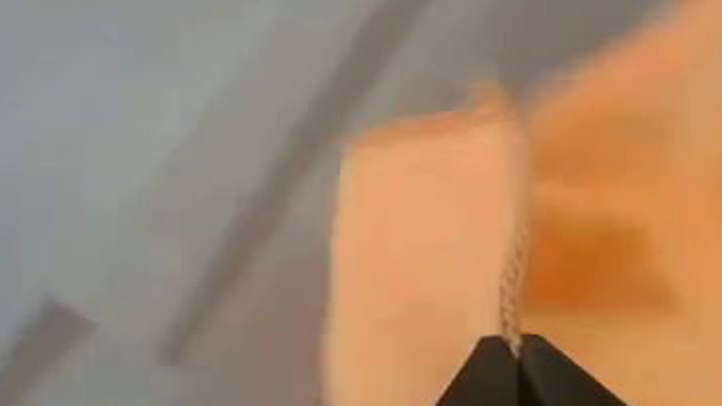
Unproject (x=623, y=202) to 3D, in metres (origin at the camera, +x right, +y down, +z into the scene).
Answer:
(0.108, -0.001, 0.256)

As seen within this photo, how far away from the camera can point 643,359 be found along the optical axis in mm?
240

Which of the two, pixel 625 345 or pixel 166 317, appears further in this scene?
pixel 625 345

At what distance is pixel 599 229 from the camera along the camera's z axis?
0.817 ft

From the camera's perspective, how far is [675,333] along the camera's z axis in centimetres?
24.7

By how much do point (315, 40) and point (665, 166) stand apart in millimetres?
155

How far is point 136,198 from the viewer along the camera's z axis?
0.216 meters

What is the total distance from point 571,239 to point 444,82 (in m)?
0.080

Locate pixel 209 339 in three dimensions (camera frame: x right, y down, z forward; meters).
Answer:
(-0.047, 0.044, 0.209)

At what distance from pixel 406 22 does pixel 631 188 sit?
114mm

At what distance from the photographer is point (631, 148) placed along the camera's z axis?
10.39 inches

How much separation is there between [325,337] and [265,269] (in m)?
0.030

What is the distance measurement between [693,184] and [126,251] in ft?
0.749

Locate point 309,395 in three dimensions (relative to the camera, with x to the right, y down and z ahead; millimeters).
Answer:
(-17, 63, 212)

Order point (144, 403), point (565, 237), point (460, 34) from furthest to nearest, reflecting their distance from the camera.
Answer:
point (460, 34), point (565, 237), point (144, 403)

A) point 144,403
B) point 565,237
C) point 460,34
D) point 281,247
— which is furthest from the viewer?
point 460,34

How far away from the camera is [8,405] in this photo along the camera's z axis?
0.191 metres

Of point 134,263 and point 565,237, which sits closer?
point 134,263

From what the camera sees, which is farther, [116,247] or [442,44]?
[442,44]

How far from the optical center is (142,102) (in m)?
0.225

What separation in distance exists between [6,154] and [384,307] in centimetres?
12.9

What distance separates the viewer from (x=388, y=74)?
0.829 ft

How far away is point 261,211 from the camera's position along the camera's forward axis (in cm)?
22.5
